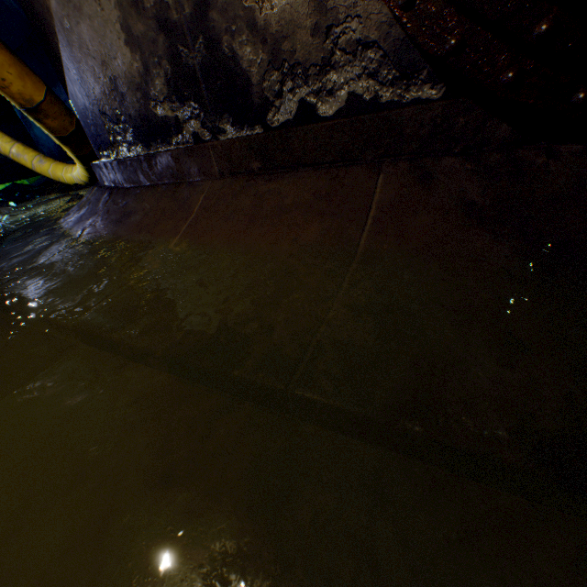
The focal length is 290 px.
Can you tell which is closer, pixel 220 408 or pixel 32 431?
pixel 220 408

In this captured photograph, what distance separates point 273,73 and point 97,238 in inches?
71.6

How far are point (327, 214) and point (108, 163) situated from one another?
8.06 ft

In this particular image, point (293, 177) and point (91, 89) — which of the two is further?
point (91, 89)

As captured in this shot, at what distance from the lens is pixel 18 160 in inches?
238

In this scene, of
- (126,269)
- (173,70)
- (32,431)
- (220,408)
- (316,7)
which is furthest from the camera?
(173,70)

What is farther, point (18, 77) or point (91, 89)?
point (18, 77)

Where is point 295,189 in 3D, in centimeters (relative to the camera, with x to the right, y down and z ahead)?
(1, -62, 176)

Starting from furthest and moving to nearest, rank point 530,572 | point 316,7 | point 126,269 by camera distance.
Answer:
point 126,269 > point 316,7 > point 530,572

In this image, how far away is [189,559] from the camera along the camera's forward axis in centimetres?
67

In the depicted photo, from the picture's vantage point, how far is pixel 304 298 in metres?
1.21

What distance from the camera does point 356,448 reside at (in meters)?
0.82

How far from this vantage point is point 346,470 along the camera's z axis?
77 cm

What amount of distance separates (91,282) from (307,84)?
1.77m

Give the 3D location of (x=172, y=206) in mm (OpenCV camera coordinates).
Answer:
(-909, -653, 2211)

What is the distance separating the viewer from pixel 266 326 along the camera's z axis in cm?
113

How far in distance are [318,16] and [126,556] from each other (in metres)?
2.28

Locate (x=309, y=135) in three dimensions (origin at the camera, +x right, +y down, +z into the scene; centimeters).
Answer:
(10, -95, 176)

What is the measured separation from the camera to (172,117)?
2254 millimetres

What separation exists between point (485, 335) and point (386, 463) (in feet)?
1.56

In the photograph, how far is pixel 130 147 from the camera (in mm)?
2623

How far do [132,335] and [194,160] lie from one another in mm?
1547

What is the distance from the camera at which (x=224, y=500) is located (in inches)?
30.2
